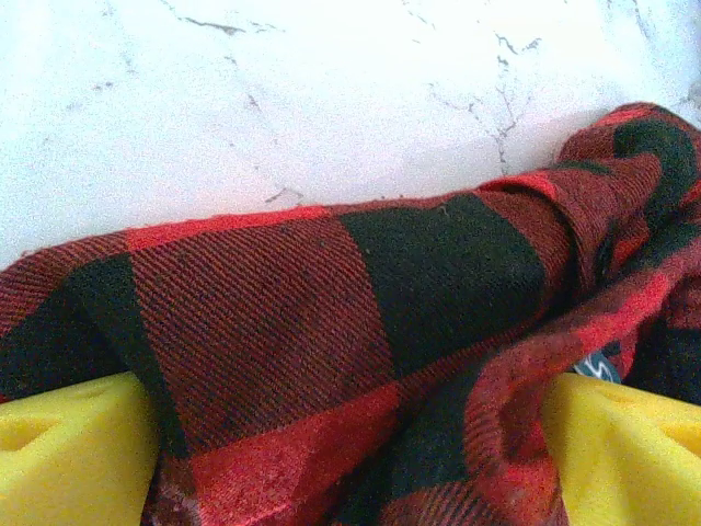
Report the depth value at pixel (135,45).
84 mm
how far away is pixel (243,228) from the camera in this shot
80 mm
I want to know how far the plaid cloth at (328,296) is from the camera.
83 mm
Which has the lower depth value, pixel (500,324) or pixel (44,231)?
Pixel (44,231)
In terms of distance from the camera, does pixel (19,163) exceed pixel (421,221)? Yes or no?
No
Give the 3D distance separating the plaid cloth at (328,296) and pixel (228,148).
43 mm
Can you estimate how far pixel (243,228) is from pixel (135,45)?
43 mm
